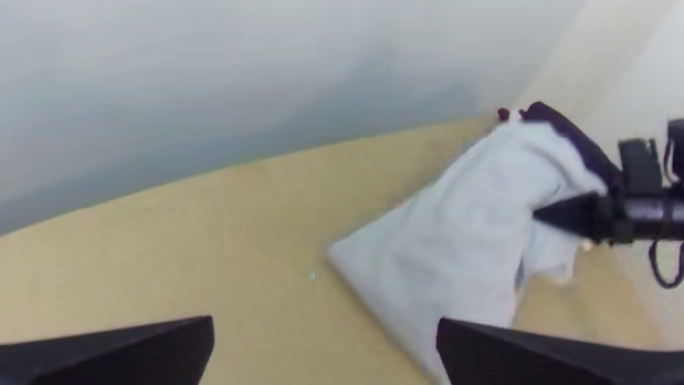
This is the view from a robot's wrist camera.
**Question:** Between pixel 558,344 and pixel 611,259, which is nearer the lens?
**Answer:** pixel 558,344

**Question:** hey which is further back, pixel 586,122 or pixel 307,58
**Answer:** Pixel 586,122.

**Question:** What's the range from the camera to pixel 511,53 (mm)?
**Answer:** Estimated at 841 millimetres.

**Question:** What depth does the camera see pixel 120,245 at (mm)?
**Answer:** Maybe 361 millimetres.

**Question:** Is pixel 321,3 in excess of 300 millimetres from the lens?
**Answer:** Yes

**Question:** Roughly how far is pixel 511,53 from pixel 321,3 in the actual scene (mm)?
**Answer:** About 575 millimetres.

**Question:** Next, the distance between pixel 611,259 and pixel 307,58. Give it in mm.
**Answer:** Looks like 695 millimetres.

